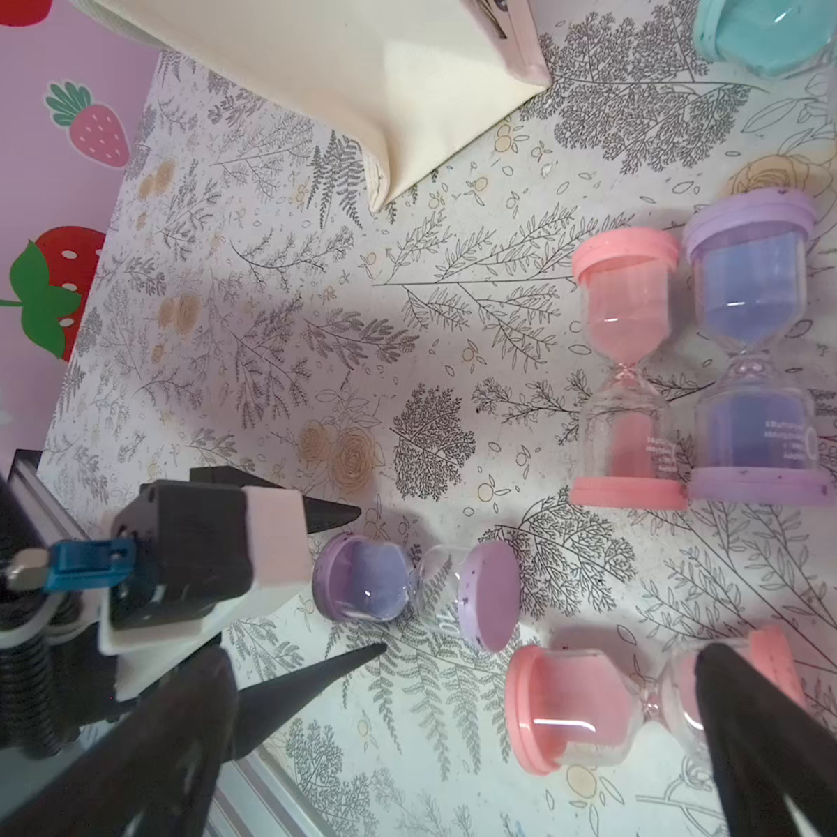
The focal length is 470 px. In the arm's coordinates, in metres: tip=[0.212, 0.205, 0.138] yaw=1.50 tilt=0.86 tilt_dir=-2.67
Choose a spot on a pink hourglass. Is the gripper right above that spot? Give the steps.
Pink hourglass: pixel (626, 263)
Where the gripper would land: (620, 604)
Gap right in the picture ≈ 0.022 m
Gap up in the picture ≈ 0.125 m
Picture right, in the arm's axes = (cos(yaw), sin(yaw)) = (cos(1.50), sin(1.50)) = (0.071, 0.997)
Picture up, in the arm's axes = (-sin(yaw), cos(yaw)) = (-0.997, 0.071)
Move = gap right * picture right + gap up * picture up = 0.022 * (0.071, 0.997) + 0.125 * (-0.997, 0.071) = (-0.123, 0.031) m
New position = tip + move = (0.212, 0.205) + (-0.123, 0.031) = (0.089, 0.236) m
Distance to move = sqrt((-0.123)^2 + 0.031^2) = 0.127 m
Lined up (within 0.02 m)? 0.127 >= 0.02, so no
